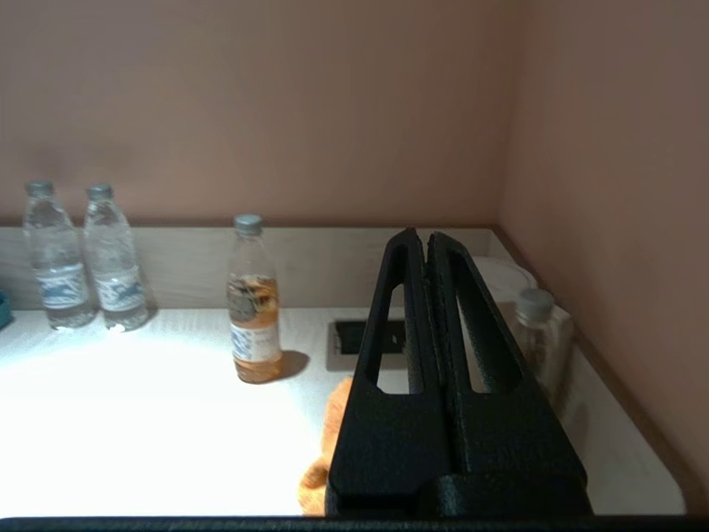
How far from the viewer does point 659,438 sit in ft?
1.21

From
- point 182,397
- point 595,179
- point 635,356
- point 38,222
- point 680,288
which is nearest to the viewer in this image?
point 680,288

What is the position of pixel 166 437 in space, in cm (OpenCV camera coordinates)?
(-22.3, 20.3, 58.1)

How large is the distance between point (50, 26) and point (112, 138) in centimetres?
15.5

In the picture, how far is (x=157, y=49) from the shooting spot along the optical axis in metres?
0.68

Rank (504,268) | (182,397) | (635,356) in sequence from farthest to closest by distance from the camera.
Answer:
1. (182,397)
2. (504,268)
3. (635,356)

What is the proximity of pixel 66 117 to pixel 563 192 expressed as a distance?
2.301 ft

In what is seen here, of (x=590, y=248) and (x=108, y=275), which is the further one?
(x=108, y=275)

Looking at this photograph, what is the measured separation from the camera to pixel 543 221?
60.1 cm

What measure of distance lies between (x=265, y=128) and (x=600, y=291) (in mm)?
519

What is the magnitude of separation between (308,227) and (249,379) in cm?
26.2

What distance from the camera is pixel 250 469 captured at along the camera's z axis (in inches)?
21.08

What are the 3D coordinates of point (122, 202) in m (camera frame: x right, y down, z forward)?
(-0.367, -0.100, 0.785)

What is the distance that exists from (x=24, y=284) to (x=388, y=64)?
686 mm

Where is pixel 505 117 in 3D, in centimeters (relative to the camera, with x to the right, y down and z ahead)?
(23.0, -22.7, 71.0)

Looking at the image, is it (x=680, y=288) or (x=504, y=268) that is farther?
(x=504, y=268)

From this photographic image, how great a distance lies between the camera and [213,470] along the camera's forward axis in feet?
1.75

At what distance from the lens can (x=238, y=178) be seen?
30.09 inches

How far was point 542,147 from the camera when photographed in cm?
60.1

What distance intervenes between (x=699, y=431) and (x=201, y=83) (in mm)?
714

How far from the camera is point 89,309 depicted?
80.4cm

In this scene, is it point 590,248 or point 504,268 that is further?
point 504,268

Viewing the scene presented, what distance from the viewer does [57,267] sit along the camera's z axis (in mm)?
750
